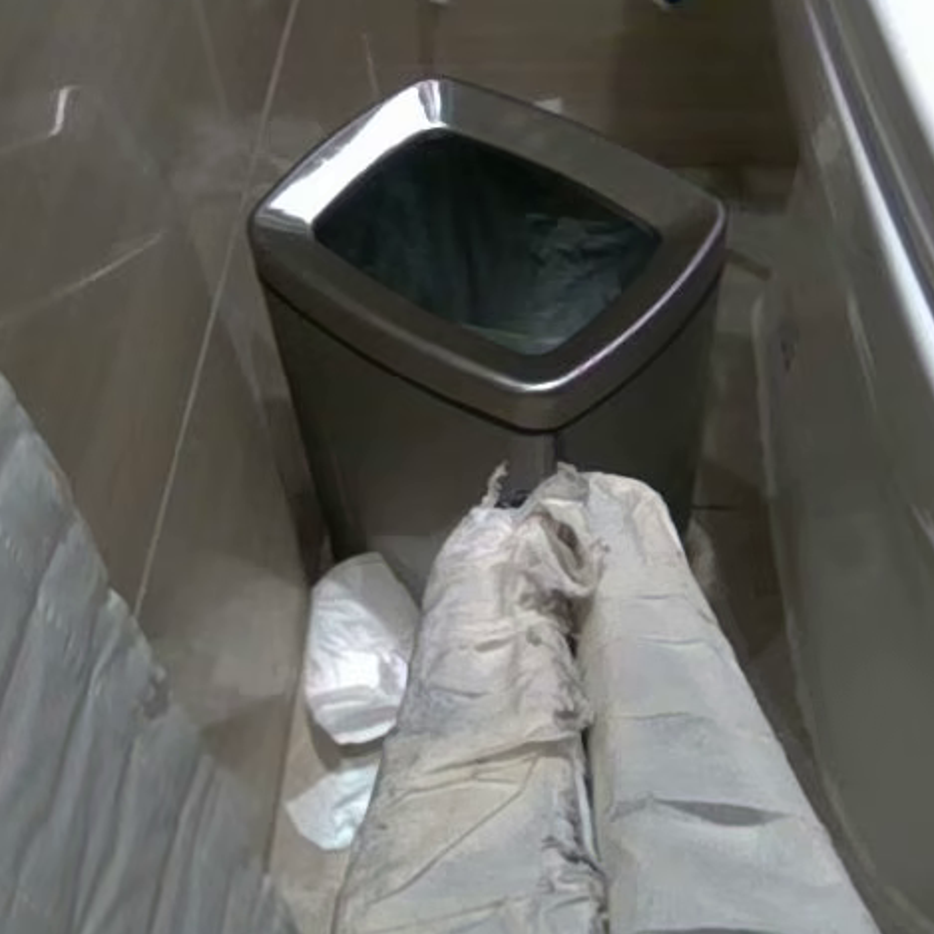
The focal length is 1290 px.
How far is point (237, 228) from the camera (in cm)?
72.4
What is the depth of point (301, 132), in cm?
86.4
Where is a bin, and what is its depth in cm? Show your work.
Position in the image: (486, 257)
Endpoints: (284, 370), (721, 261)
Apparent size = sqrt((721 - 284)^2 + (370 - 261)^2) = 450 px
Real size: about 24.7 cm
Distance = focal length * real size / apparent size = 1290 * 24.7 / 450 = 70.8 cm
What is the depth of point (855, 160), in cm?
49.6
